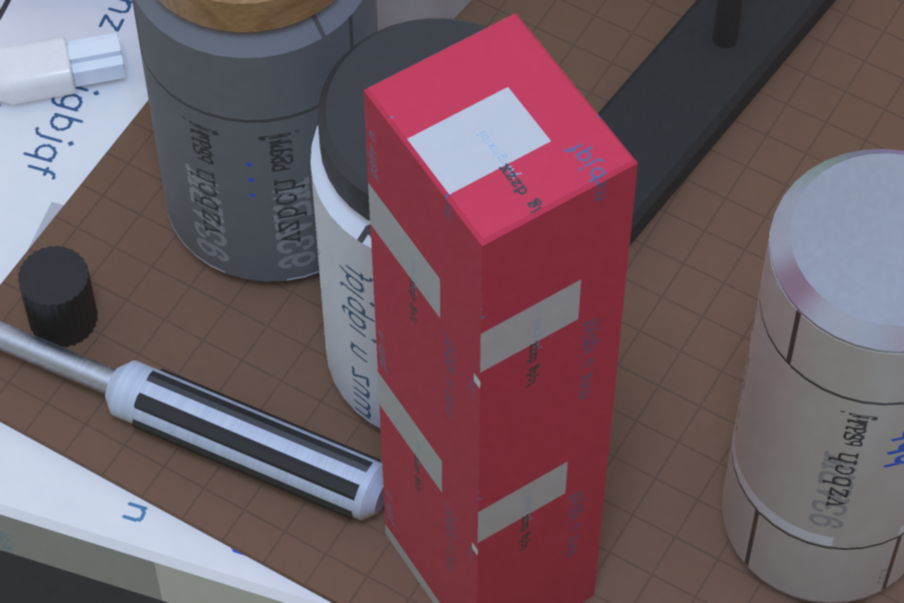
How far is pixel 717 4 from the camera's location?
753 millimetres

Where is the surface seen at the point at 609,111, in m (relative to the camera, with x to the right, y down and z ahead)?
(0.044, -0.054, 0.753)

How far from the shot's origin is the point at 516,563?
0.641 meters

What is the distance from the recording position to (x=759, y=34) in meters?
0.767

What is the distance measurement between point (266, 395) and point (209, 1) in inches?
5.11

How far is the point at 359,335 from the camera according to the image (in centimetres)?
67.2

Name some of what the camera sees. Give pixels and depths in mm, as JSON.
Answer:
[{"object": "box", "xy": [496, 316], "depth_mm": 537}, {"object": "cap", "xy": [58, 296], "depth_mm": 710}]

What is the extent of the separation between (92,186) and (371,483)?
0.431ft

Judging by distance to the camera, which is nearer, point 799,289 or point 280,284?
point 799,289

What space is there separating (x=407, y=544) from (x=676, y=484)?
7.6 cm

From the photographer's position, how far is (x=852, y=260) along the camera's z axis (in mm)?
582

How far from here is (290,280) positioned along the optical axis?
29.06 inches

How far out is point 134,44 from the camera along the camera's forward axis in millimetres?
784

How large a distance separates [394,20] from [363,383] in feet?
0.378

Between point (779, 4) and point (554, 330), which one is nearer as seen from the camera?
point (554, 330)

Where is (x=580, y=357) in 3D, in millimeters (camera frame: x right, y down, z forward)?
(28, 12, 574)

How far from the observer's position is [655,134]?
2.458 feet

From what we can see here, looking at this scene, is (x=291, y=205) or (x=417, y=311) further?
(x=291, y=205)
